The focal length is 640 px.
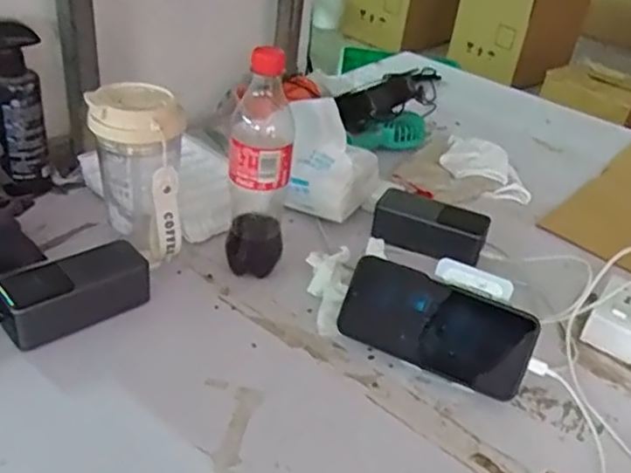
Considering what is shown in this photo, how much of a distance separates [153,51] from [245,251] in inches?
14.51

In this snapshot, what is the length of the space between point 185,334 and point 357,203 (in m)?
0.280

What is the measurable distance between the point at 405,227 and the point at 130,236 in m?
0.303

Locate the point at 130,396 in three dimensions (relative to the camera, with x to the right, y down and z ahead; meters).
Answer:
(-0.154, 0.134, 0.532)

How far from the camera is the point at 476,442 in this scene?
542mm

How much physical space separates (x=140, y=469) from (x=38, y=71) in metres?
0.488

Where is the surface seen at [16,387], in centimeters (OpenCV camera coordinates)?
(-24.7, 12.5, 52.8)

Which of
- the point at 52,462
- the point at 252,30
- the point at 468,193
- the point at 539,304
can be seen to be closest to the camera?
the point at 52,462

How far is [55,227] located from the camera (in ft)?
2.429

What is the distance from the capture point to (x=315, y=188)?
747 mm

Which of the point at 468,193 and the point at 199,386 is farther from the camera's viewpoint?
the point at 468,193

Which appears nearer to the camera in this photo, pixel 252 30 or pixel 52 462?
pixel 52 462

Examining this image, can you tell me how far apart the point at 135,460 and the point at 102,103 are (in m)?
0.311

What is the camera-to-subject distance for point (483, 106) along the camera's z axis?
3.596 ft

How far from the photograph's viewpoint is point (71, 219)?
29.98 inches

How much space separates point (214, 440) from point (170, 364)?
8.7cm

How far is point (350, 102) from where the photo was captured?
3.204 ft

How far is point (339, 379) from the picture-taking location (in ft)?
1.928

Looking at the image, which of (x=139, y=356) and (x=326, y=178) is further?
(x=326, y=178)

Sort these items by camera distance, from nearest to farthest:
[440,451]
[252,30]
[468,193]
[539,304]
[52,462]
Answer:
1. [52,462]
2. [440,451]
3. [539,304]
4. [468,193]
5. [252,30]

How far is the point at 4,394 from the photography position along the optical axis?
52.0cm

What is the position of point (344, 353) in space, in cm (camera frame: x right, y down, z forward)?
(2.8, 11.1, 61.0)

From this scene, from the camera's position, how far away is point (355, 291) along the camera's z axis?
611 millimetres
